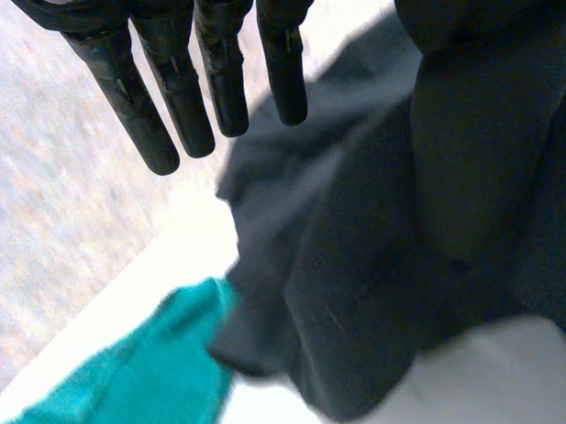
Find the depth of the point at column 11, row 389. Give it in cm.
52cm
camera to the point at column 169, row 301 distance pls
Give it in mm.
311mm
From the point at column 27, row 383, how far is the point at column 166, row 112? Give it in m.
0.44m
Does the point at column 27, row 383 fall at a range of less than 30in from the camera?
Yes
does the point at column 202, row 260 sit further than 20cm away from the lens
Yes
